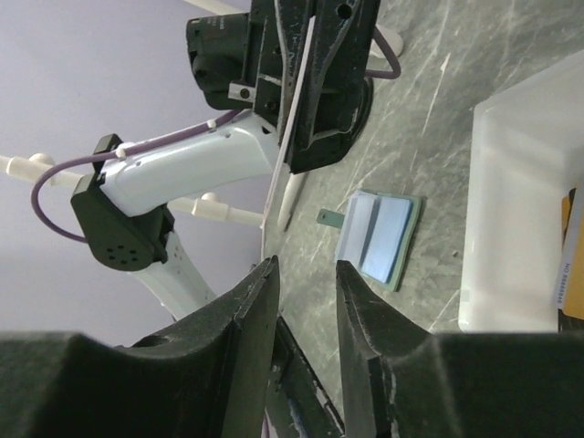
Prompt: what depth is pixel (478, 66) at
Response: 379 millimeters.

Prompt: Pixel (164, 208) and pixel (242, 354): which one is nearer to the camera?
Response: Pixel (242, 354).

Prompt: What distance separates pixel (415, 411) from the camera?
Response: 38 millimeters.

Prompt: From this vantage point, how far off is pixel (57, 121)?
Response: 814 millimeters.

